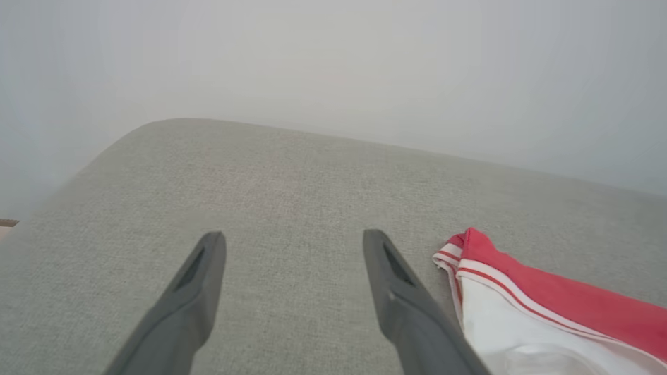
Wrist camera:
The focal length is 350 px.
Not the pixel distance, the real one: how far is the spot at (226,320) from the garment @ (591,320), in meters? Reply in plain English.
They're about 0.266 metres apart.

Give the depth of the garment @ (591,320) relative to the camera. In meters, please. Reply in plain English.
The garment @ (591,320) sits about 0.261 metres away.

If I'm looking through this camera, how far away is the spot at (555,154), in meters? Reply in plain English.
0.655 metres from the camera.

